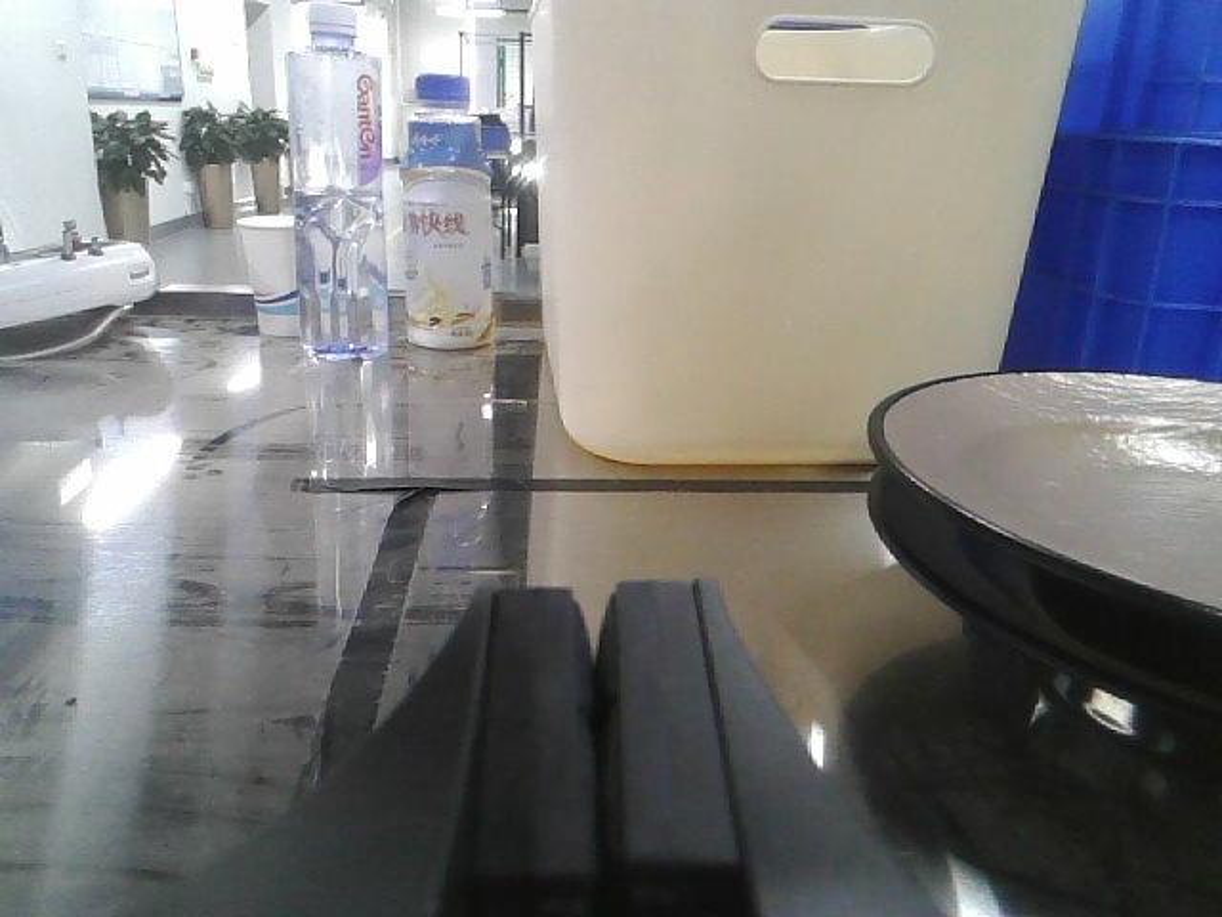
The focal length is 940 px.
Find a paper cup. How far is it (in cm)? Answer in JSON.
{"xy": [264, 237], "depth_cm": 67.4}
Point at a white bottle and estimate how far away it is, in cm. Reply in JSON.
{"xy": [447, 186], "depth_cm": 64.0}
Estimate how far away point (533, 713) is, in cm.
8.9
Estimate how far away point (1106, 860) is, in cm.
22.4
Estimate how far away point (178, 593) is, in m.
0.331
